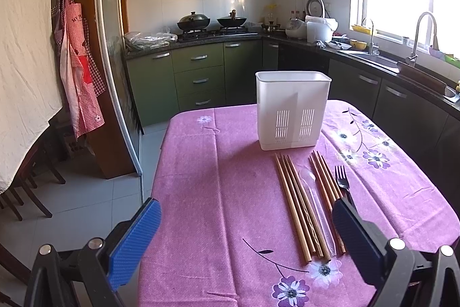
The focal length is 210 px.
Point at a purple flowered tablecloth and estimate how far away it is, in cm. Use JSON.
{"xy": [221, 191], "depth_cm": 35.4}
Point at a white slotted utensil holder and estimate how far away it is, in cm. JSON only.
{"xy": [292, 110], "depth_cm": 39.3}
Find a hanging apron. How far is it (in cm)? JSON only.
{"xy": [80, 83], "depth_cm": 83.4}
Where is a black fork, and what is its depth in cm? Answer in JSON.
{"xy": [342, 179], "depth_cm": 36.2}
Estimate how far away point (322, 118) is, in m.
0.41
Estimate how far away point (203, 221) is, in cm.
30.2
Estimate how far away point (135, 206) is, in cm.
116.0
